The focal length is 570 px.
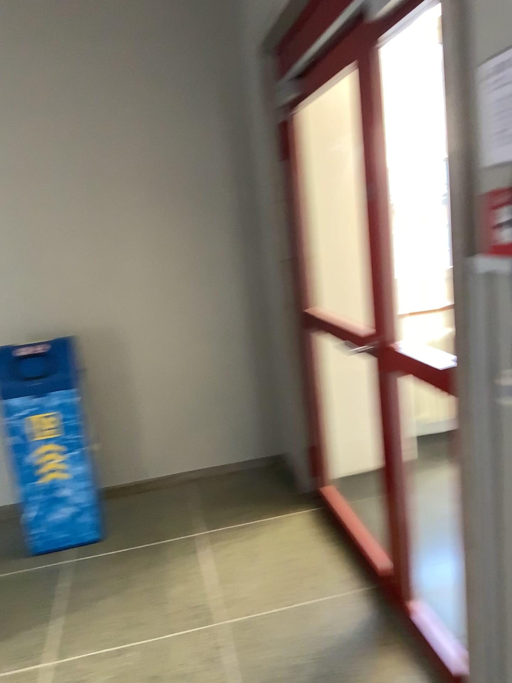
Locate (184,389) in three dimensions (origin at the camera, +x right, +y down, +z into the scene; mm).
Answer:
(-455, 311, 3543)

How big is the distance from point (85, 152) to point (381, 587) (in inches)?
105

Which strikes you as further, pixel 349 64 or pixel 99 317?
pixel 99 317

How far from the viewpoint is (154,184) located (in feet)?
10.8

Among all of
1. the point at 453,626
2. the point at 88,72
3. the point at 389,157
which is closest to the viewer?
the point at 453,626

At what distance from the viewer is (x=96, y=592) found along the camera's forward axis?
2.56 meters

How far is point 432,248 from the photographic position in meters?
3.98

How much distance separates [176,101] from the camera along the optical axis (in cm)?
323

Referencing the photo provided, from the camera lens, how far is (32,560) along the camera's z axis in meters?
2.91

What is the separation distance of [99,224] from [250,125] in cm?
106

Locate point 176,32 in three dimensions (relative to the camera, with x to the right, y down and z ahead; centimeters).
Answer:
(-45, -171, 317)

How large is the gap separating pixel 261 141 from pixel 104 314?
1376mm

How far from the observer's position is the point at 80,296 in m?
3.32

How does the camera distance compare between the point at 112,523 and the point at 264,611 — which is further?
the point at 112,523

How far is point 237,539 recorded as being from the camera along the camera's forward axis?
2.88 meters

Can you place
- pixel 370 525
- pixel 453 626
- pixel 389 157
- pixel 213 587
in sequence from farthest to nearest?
1. pixel 370 525
2. pixel 213 587
3. pixel 389 157
4. pixel 453 626

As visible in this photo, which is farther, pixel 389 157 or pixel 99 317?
pixel 99 317

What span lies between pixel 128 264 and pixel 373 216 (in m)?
1.82

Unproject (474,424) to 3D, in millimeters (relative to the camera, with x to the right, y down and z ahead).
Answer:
(516, 201, 1350)

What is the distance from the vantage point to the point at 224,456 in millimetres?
3682

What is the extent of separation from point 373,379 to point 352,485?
0.64 metres

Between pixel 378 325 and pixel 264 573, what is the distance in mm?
1282

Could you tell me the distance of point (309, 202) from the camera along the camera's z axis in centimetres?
312
